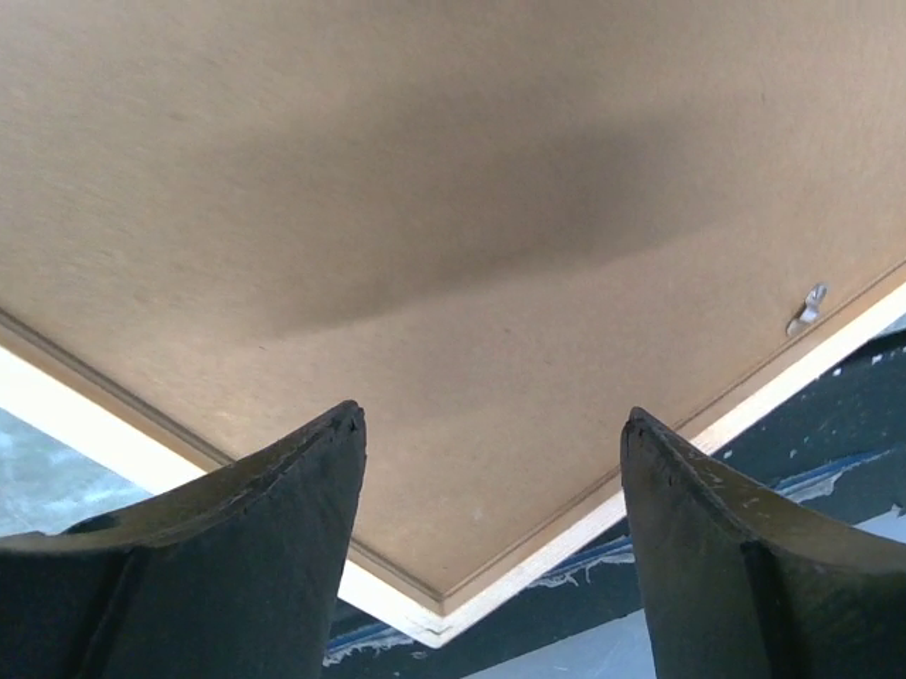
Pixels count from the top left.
* **claw tip to the brown backing board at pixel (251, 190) distance:** 8.3cm
* **claw tip to the small metal clip distance:** 14.8cm
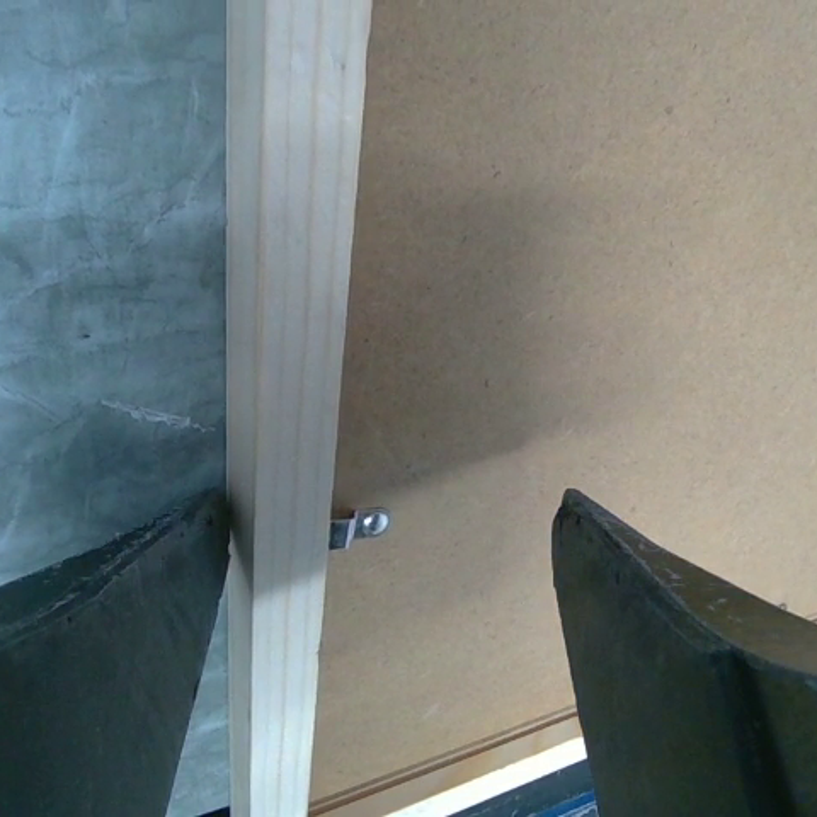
* **claw tip to the brown backing board at pixel (734, 220) distance:** 10.3cm
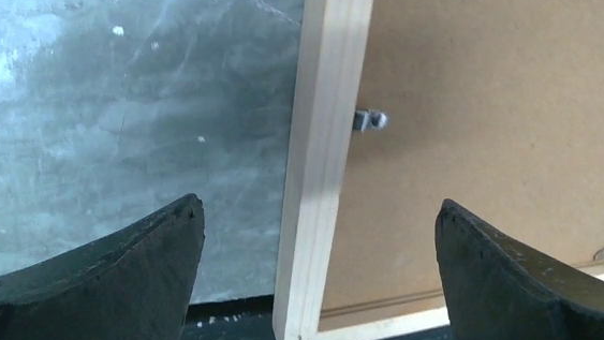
* **claw tip to the brown backing board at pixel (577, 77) distance:** 13.9cm
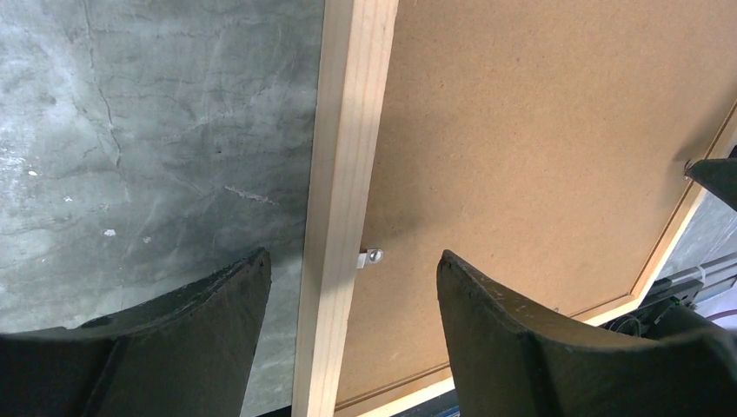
* **claw tip to the brown backing board at pixel (559, 99) distance:** 12.8cm
